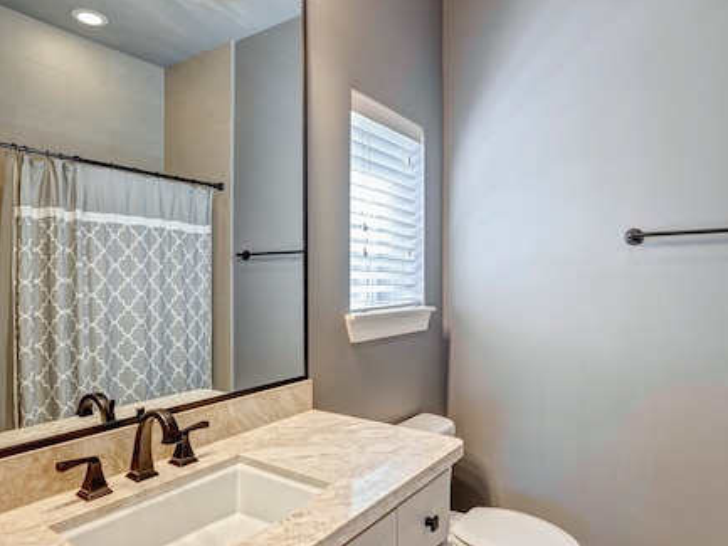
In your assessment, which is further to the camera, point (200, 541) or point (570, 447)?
point (570, 447)

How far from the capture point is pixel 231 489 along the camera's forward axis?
1.09 meters

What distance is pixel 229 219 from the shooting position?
1374 mm

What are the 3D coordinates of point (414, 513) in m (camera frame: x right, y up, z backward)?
(0.11, -0.53, -1.04)

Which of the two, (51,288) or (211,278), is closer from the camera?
(51,288)

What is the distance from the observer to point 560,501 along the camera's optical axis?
2033mm

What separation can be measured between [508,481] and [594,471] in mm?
374

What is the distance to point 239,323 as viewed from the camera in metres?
1.39

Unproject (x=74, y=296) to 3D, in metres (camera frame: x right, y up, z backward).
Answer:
(-0.62, -0.05, -1.00)

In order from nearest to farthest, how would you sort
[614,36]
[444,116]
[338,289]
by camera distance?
[338,289] < [614,36] < [444,116]

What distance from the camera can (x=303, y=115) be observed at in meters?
1.54

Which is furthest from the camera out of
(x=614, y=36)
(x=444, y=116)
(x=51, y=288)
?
(x=444, y=116)

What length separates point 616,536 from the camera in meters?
1.92

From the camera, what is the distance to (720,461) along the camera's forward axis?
175cm

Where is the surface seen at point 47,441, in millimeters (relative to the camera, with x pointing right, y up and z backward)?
(-623, -331, -904)

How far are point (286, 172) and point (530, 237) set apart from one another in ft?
3.83

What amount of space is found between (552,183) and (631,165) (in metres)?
0.29

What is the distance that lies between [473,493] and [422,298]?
0.97 metres

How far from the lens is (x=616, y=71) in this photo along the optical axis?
6.45ft

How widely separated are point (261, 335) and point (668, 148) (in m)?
1.67

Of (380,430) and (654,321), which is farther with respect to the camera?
(654,321)

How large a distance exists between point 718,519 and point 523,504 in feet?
2.30

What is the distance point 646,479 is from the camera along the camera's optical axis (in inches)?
73.7
